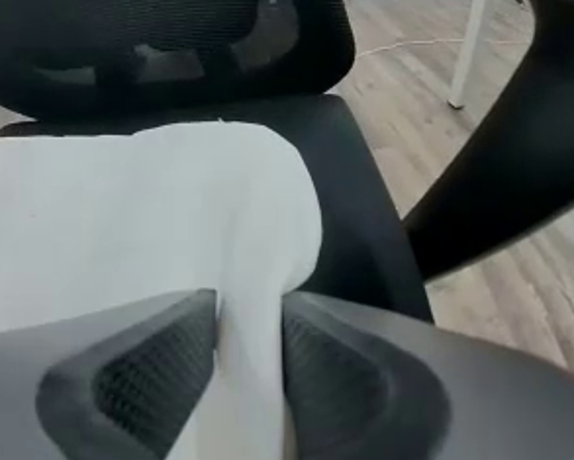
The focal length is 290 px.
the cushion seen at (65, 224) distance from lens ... 15.8 centimetres.
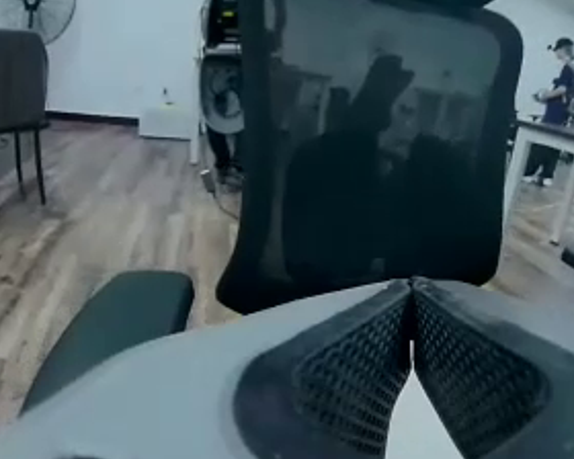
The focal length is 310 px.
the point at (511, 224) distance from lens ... 168.0 centimetres.
